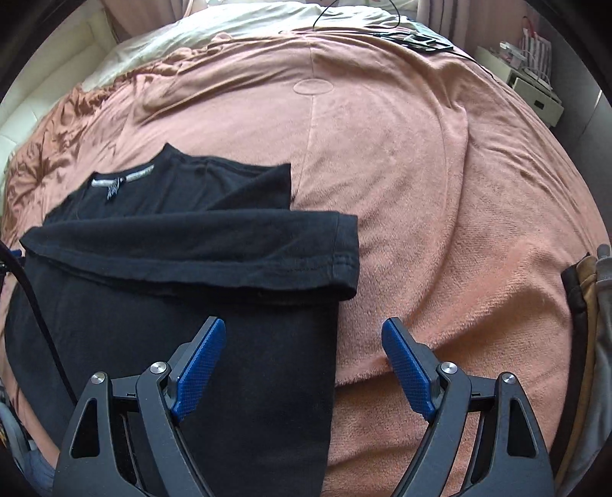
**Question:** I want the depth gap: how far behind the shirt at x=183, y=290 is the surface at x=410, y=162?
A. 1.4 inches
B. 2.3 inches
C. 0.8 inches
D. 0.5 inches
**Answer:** A

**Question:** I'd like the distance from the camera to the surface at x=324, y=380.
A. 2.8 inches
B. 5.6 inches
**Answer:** B

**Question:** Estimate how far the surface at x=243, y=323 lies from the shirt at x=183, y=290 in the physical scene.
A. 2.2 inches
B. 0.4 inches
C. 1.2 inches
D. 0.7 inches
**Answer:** A

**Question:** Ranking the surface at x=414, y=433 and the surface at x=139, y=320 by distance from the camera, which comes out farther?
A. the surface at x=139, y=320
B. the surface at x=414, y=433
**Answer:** A

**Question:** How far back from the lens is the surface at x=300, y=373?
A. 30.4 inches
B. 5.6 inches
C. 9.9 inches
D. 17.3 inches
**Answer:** B

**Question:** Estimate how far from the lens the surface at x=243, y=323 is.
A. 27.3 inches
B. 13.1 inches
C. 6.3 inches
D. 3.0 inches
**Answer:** C

